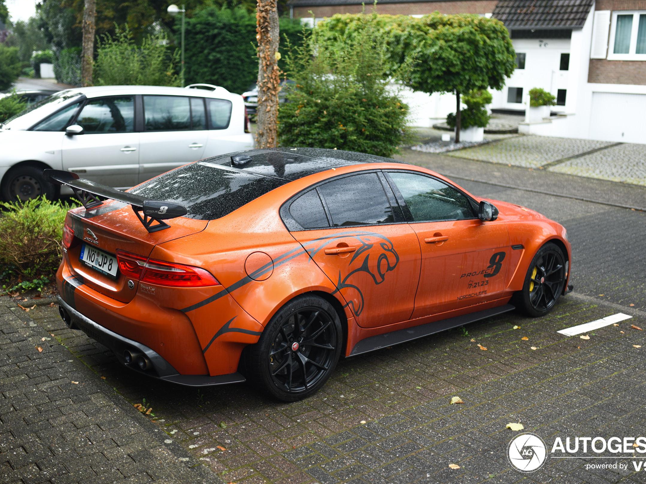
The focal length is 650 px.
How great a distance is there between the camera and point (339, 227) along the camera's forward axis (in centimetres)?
478

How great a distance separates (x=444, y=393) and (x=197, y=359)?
1851 mm

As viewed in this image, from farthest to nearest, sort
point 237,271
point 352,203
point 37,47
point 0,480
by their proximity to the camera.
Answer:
1. point 37,47
2. point 352,203
3. point 237,271
4. point 0,480

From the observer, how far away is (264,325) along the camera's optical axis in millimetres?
4203

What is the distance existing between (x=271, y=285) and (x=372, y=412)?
44.7 inches

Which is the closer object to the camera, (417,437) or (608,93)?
(417,437)

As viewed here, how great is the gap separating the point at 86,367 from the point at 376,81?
7424mm

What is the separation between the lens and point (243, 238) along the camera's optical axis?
4.27 m

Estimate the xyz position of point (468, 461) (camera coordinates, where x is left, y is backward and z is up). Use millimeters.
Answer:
(-866, -3879, -1314)

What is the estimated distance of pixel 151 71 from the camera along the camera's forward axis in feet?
46.3

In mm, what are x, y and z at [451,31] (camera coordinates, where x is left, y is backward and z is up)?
(-3757, -18970, 6152)

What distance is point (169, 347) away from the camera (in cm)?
407

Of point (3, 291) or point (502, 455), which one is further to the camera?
point (3, 291)

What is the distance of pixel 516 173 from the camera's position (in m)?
16.6

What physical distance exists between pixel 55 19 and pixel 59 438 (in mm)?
46656

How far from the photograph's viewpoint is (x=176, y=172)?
5.41 meters

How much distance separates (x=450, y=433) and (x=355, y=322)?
1.07 meters

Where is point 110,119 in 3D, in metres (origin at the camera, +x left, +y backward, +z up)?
(3.27, -9.91, 1.88)

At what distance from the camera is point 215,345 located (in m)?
4.11

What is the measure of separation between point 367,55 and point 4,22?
189ft

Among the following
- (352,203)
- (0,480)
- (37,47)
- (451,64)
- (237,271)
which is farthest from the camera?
(37,47)

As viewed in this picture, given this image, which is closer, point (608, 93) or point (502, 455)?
point (502, 455)

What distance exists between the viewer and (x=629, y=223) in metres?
11.3
